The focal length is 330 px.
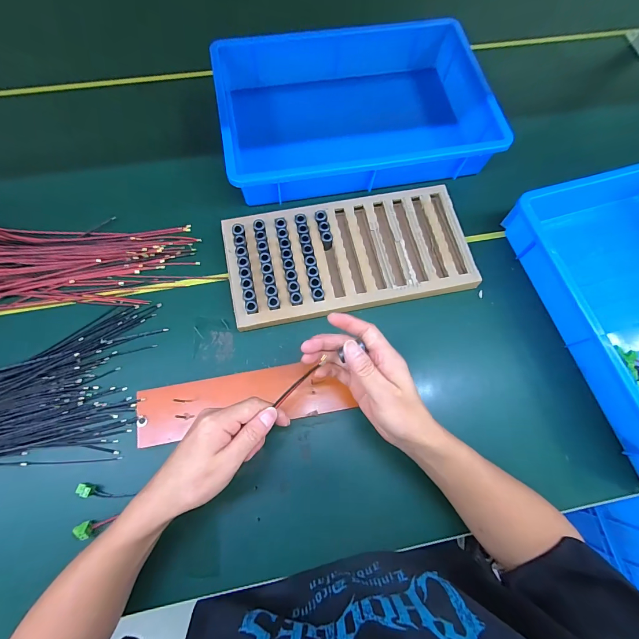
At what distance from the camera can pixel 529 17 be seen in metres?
0.723

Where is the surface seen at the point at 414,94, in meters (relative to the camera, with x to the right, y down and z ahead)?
(0.184, -0.434, 0.637)

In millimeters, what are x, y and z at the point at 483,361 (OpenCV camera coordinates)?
(236, 61, 477)

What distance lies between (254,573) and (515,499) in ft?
0.988

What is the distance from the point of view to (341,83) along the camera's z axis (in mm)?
644

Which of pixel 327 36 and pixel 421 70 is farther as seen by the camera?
pixel 421 70

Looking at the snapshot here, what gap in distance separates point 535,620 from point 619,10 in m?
1.030

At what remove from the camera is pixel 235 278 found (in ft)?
1.561

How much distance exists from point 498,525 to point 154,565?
0.381 metres

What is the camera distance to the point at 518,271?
513mm

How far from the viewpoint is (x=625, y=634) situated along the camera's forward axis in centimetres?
25.4

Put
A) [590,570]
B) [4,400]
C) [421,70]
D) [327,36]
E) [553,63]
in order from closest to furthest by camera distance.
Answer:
[590,570], [4,400], [327,36], [421,70], [553,63]

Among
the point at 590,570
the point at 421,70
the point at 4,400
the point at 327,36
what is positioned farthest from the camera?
the point at 421,70

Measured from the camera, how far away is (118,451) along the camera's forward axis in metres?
0.419

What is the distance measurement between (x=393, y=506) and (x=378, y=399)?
0.170m

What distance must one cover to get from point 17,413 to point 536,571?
63.0 centimetres

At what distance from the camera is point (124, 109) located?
555 mm

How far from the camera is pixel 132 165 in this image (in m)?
0.563

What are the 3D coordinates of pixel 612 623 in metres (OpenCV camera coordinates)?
(0.233, 0.241, 0.262)

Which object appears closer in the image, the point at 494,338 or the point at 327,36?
the point at 494,338

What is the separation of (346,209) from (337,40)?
0.326 metres

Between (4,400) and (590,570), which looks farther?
(4,400)

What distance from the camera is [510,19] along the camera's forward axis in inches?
29.24
